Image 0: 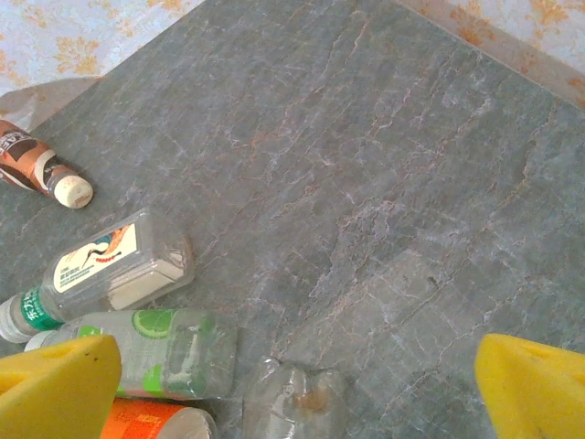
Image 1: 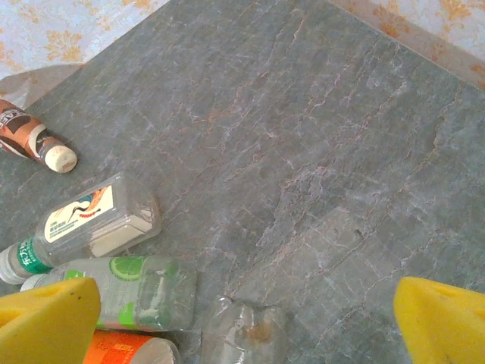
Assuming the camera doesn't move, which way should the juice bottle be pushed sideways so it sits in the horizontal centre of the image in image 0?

right

